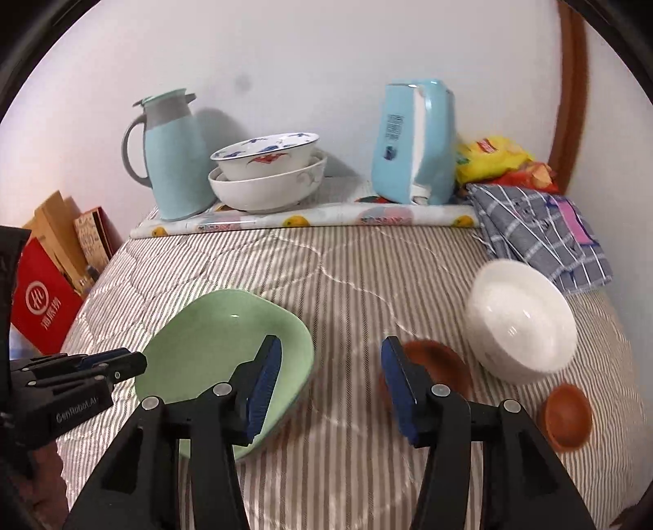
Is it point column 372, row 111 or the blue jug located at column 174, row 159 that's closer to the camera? the blue jug located at column 174, row 159
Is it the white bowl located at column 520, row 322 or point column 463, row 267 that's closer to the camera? the white bowl located at column 520, row 322
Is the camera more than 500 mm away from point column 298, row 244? no
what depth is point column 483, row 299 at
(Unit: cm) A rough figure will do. roughly 20 cm
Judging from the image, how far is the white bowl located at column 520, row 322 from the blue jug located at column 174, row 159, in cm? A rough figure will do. roughly 54 cm
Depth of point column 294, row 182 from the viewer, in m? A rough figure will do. roughly 0.32 m
